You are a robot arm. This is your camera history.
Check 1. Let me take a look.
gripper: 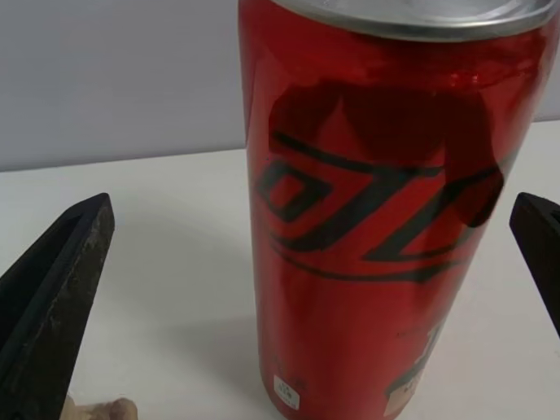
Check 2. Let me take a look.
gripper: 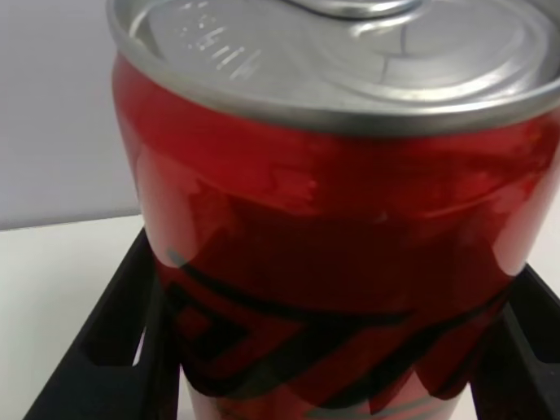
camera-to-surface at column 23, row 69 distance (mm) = 213
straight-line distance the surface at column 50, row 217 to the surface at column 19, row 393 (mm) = 96
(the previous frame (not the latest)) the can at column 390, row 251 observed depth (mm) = 113
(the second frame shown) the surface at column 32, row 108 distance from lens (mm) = 224
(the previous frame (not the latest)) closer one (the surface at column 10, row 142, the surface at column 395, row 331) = surface at column 395, row 331
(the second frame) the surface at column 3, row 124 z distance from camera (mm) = 227
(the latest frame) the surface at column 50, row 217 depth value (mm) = 264
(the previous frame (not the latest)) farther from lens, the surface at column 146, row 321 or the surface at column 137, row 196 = surface at column 137, row 196
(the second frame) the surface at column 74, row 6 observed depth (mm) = 200
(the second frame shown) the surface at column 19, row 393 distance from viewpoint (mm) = 196
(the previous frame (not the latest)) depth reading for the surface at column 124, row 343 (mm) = 214
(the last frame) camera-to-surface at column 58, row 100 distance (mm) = 224
